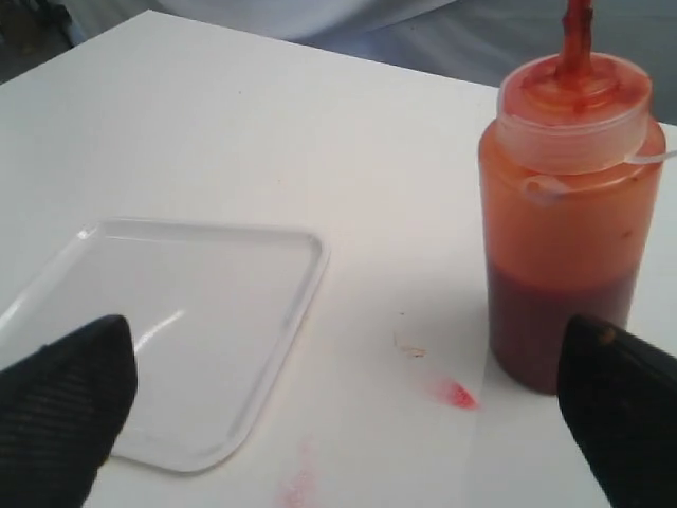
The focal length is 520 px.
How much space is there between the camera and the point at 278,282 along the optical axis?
1.306 ft

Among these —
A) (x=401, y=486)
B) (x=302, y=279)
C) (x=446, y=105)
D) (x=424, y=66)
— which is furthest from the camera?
(x=424, y=66)

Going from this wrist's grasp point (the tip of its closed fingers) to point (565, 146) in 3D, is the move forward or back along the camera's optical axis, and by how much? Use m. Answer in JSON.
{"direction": "forward", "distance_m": 0.070}

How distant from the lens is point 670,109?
94.6cm

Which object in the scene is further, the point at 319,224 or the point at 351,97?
the point at 351,97

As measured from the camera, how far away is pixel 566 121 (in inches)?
7.41

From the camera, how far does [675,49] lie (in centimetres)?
88.1

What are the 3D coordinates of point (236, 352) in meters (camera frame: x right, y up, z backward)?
(-0.069, -0.083, -0.358)

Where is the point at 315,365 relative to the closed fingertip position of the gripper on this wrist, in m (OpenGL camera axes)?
(-0.016, -0.053, -0.217)

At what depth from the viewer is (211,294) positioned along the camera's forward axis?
0.404 metres

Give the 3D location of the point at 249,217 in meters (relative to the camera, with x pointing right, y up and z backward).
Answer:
(-0.080, 0.013, -0.468)

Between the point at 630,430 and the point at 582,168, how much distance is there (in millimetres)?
119

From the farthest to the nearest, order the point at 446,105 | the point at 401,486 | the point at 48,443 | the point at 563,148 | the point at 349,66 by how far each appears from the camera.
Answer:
the point at 349,66
the point at 446,105
the point at 401,486
the point at 563,148
the point at 48,443

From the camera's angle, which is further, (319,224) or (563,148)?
(319,224)

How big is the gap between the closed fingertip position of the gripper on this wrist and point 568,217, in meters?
0.124

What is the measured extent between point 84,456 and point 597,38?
3.534ft

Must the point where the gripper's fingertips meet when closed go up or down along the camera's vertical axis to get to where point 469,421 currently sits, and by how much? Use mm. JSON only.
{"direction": "down", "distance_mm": 71}

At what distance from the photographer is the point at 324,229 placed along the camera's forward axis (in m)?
0.434

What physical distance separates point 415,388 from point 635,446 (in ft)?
0.734

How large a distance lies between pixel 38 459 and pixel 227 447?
239 millimetres

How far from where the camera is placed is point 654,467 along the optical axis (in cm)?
8.8

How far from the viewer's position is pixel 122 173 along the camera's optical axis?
1.893 feet

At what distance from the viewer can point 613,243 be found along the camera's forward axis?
8.28 inches

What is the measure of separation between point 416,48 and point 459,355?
105.3cm

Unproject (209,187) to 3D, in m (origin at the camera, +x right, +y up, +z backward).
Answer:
(-0.126, 0.044, -0.516)

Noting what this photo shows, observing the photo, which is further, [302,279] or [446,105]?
[446,105]

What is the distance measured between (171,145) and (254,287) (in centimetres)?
27.2
